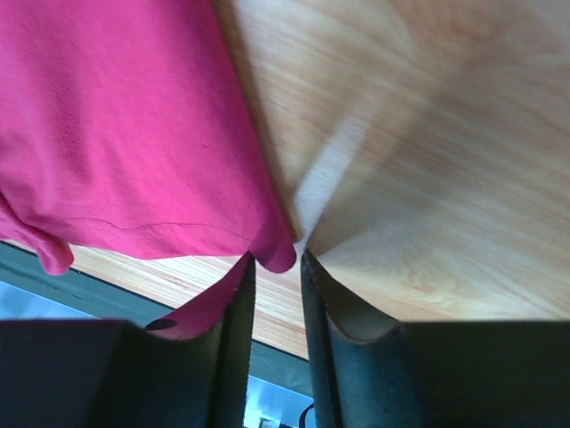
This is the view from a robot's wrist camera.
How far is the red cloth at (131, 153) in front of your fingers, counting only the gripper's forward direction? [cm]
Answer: 0.7cm
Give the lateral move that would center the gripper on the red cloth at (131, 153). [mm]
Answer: left: 48mm
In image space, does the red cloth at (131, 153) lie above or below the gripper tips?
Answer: above
